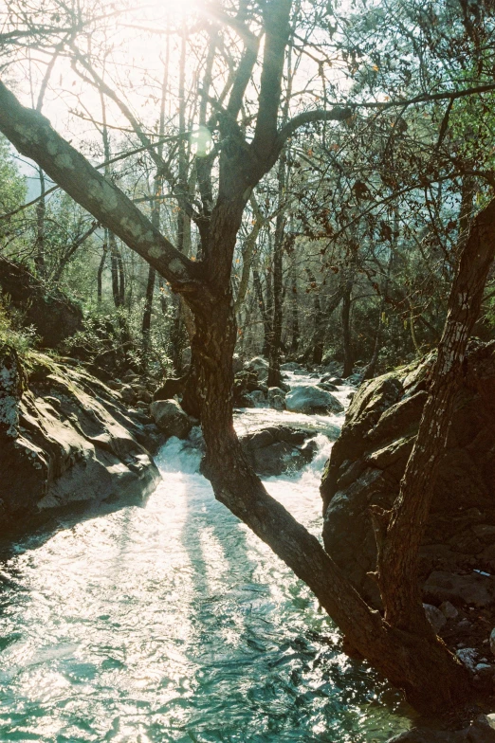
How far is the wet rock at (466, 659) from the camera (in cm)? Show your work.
Endpoints: (471, 647), (471, 672)
True size ≈ 21.0 cm
Size in the image = 672 − 647 = 25 px
Focal length ≈ 550 px
Depth = focal length × true size ÷ size in the image = 550 × 21.0 ÷ 25 = 462.0 cm
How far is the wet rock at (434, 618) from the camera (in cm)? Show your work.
Endpoints: (423, 603), (440, 632)
True size ≈ 30.4 cm
Size in the image = √((440 − 423)² + (632 − 603)²) = 34 px
Depth = focal length × true size ÷ size in the image = 550 × 30.4 ÷ 34 = 491.8 cm
